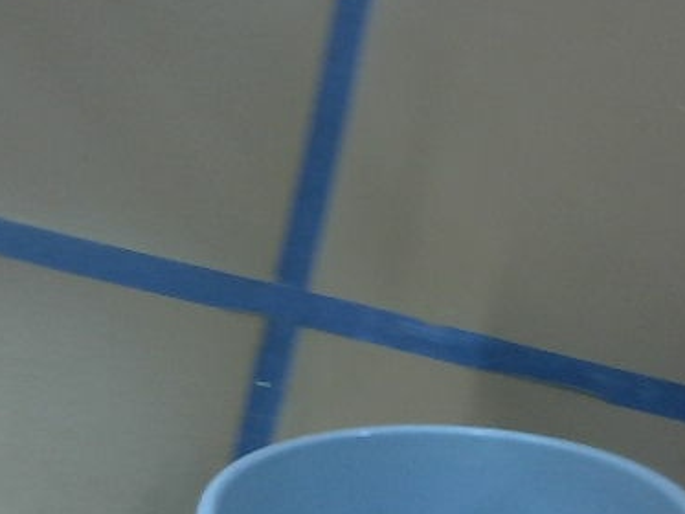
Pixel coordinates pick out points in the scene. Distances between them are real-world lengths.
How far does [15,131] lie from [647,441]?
193 mm

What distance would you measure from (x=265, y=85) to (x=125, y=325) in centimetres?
7.6

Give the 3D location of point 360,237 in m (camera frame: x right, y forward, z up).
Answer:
(0.005, 0.234, 0.005)

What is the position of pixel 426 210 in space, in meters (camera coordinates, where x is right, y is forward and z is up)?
(0.023, 0.234, 0.013)

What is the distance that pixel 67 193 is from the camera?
23.7 centimetres

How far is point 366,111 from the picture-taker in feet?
0.775

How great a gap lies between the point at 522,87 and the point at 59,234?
133mm

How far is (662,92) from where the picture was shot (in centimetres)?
23.4

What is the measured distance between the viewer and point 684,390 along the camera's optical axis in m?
0.229

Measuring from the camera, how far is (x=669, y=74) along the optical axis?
0.767 feet

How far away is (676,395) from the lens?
229 millimetres

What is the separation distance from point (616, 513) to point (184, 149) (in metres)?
0.145

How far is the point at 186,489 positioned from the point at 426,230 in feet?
0.317

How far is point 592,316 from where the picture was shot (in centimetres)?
23.1

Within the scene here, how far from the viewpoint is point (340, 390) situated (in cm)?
23.2

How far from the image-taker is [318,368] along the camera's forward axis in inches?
9.15

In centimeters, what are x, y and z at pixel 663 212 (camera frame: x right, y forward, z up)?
(8.8, 23.2, 1.2)

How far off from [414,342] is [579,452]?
70mm
